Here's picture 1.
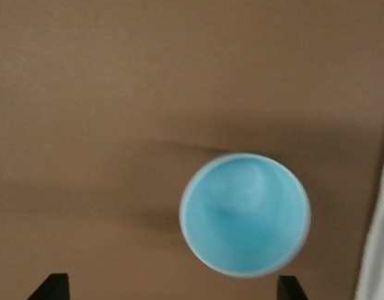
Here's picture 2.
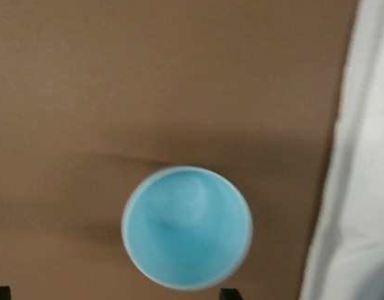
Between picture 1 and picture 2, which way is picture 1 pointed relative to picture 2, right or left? Left.
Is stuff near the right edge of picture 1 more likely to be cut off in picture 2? No.
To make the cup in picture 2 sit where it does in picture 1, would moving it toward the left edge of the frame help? No.
